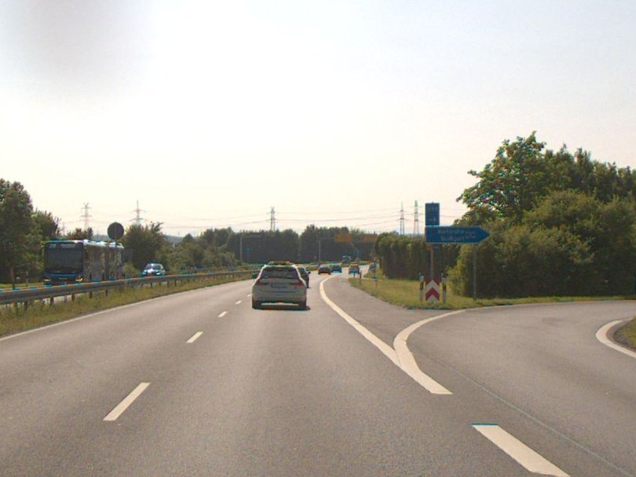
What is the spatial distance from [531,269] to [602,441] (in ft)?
175

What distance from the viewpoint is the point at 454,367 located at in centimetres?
1942

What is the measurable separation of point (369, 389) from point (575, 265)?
49.3m

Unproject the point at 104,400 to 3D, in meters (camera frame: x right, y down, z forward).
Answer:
(-2.37, 1.72, 14.05)

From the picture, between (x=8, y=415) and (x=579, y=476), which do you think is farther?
(x=8, y=415)

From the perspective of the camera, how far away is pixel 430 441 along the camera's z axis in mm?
11079

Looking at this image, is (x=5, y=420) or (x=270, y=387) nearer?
(x=5, y=420)

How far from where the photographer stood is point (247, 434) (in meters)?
11.4

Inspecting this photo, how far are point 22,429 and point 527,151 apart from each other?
66.7 metres

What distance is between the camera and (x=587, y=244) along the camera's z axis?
65951mm

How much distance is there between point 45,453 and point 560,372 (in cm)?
1049

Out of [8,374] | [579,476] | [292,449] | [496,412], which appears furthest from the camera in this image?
[8,374]

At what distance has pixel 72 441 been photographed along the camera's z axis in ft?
35.5

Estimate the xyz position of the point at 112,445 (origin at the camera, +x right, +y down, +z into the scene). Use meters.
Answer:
(-1.71, 1.65, 10.56)

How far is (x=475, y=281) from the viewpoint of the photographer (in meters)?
65.4

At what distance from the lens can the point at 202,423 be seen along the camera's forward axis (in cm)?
1214

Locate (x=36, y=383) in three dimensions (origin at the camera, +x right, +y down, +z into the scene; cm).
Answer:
(-355, 174, 1592)

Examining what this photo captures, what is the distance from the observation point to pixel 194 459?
9.92 m

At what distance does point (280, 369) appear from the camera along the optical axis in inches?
727

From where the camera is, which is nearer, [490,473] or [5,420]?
[490,473]

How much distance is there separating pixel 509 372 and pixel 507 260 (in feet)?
149

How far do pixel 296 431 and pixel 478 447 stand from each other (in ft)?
5.78

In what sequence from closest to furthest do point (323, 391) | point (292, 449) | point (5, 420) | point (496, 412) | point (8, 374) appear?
point (292, 449)
point (5, 420)
point (496, 412)
point (323, 391)
point (8, 374)
